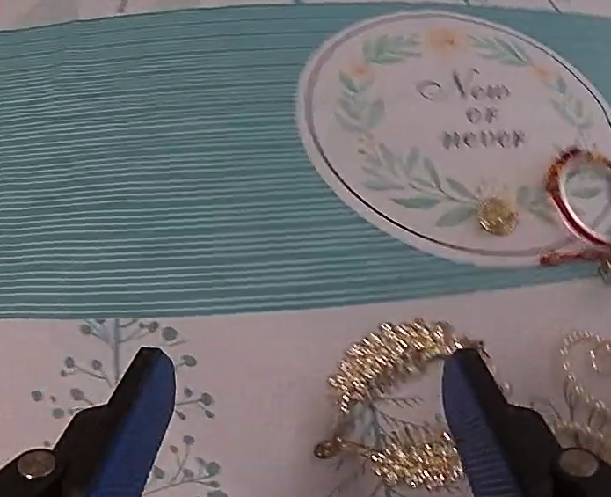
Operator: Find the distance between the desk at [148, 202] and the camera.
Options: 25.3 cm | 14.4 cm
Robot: 25.3 cm
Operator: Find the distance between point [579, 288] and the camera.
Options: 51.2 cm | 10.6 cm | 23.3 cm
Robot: 23.3 cm
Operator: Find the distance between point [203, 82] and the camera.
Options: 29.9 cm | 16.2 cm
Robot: 29.9 cm
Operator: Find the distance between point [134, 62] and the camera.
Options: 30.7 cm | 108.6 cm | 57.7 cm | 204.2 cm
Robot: 30.7 cm
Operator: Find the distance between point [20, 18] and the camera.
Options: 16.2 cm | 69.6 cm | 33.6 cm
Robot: 33.6 cm
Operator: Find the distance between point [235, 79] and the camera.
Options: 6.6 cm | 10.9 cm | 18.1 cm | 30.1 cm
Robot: 30.1 cm
